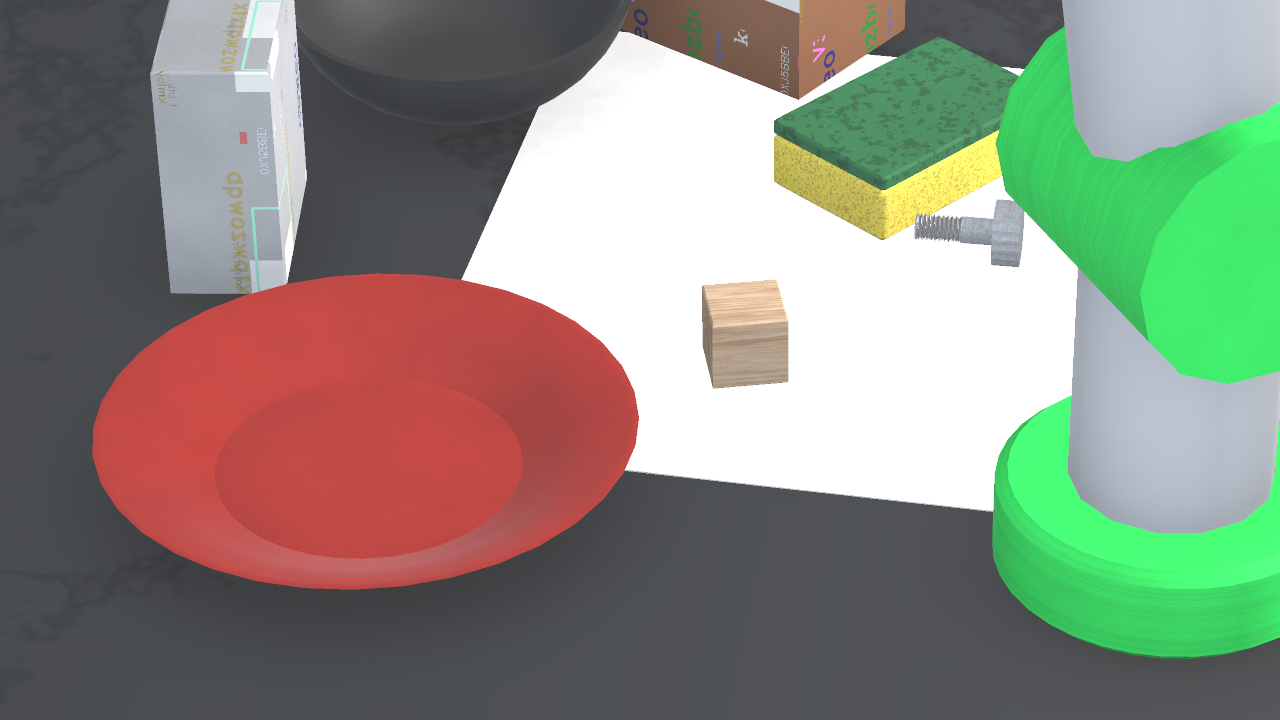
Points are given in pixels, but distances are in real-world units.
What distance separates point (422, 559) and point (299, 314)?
142 mm

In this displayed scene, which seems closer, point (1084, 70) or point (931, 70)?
point (1084, 70)

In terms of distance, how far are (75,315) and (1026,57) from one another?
39.5 centimetres

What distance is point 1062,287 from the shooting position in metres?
1.527

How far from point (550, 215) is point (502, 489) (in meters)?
0.178

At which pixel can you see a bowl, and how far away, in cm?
(456, 52), 166.4 cm

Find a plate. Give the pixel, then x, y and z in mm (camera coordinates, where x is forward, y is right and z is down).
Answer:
[365, 431], at (1453, -94, 25)

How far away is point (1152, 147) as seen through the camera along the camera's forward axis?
49.81 inches

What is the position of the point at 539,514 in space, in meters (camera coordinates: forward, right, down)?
(1.396, -0.033, 0.051)

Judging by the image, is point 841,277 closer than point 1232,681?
No

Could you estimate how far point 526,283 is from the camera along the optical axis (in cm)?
153.5

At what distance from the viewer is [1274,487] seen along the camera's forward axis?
1.365 meters

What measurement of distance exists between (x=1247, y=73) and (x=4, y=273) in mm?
509

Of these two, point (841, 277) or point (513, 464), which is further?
point (841, 277)

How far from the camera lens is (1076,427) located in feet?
4.447

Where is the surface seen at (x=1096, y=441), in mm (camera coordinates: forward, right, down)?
(1343, 145, 26)

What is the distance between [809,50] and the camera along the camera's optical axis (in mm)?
1630

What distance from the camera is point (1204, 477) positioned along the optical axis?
1.334 m

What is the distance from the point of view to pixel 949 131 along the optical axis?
1563 millimetres
